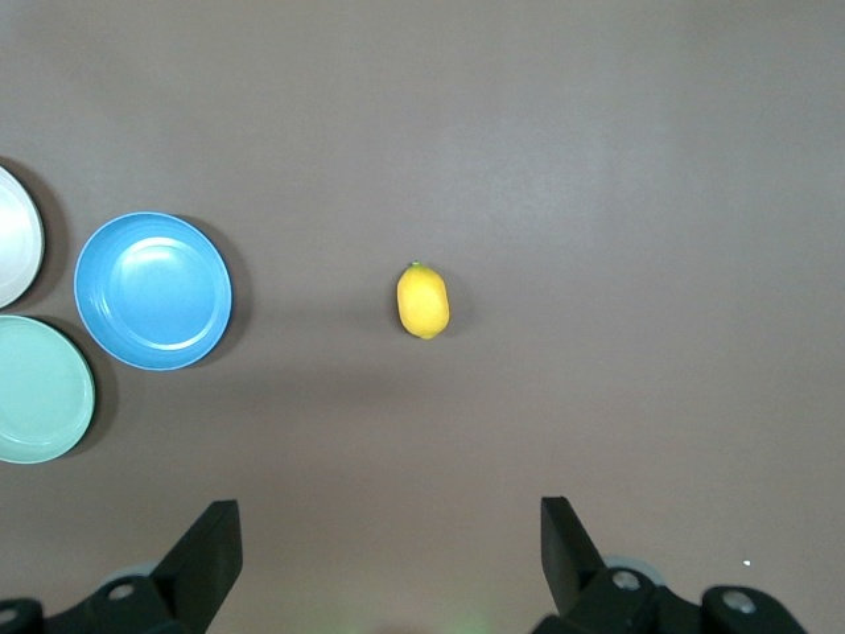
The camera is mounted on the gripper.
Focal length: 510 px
With a close-up lens at one fixed working distance, which of the smooth oval yellow lemon or the blue plate at <151, 283> would take more scanning to image completely?
a: the blue plate b: the smooth oval yellow lemon

a: the blue plate

If the hand sits mid-frame, which side of it, left or right, has less room to spare because of the blue plate at <151, 283>?
a: right b: left

b: left

If a gripper is opened to exactly fit the blue plate at <151, 283> and then used on the smooth oval yellow lemon, would the opening be too wide or too narrow?
a: too wide b: too narrow

a: too wide

